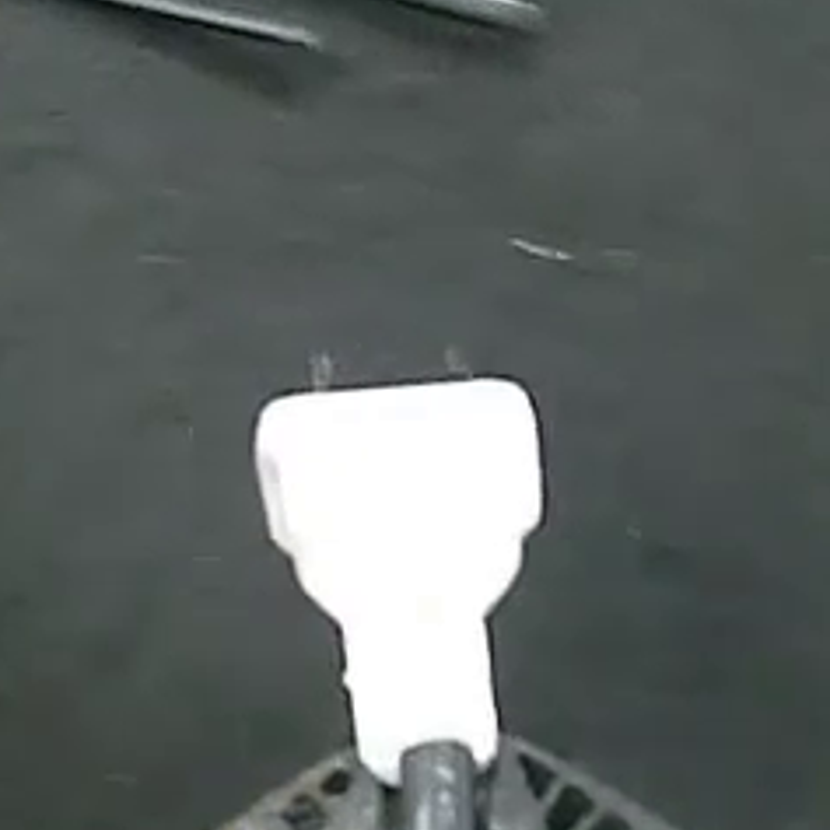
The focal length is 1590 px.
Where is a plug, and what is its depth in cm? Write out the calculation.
Location: (400, 492)
Opposite edges: (392, 390), (421, 743)
Size in the image = √((421 − 392)² + (743 − 390)²) = 354 px
Real size ≈ 2.8 cm
Distance from the camera = focal length × real size ÷ size in the image = 1590 × 2.8 ÷ 354 = 12.6 cm
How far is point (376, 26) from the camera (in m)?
0.244
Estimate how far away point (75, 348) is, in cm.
21.7
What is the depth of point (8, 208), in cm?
22.5
